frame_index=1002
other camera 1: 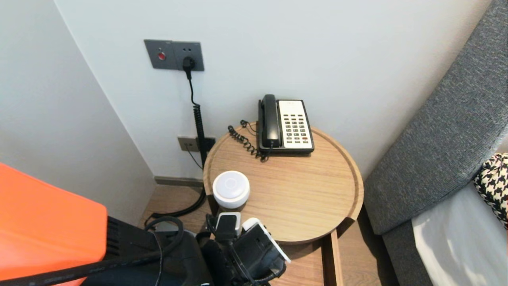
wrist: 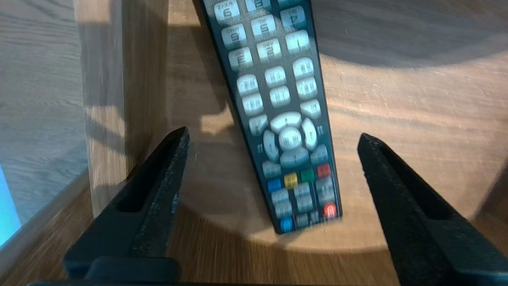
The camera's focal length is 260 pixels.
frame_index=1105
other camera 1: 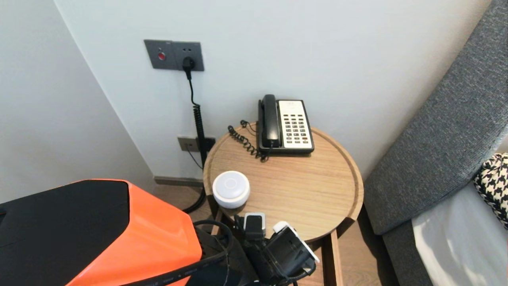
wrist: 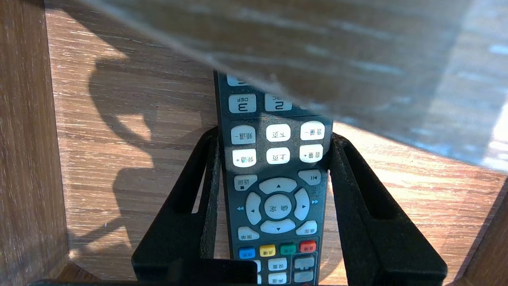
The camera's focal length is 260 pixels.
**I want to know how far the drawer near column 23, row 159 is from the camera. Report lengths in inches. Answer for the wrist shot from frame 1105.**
4.0 inches

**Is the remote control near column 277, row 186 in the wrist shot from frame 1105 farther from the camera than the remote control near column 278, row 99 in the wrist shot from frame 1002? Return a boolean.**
False

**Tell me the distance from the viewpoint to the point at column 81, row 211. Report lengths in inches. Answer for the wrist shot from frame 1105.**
5.3 inches

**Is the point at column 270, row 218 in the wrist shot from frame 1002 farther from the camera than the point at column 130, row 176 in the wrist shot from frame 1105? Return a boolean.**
True

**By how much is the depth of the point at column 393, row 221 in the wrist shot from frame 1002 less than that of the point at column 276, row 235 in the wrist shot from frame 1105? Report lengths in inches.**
1.6 inches

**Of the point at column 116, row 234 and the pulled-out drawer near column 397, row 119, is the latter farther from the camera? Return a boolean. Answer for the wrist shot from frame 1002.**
True

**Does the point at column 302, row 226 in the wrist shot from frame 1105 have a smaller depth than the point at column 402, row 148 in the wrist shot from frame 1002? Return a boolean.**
True

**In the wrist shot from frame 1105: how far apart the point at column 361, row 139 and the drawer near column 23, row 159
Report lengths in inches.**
6.0 inches

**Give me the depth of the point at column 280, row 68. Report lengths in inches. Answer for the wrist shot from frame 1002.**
5.4 inches

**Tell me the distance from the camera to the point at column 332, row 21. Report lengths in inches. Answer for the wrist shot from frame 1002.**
5.6 inches

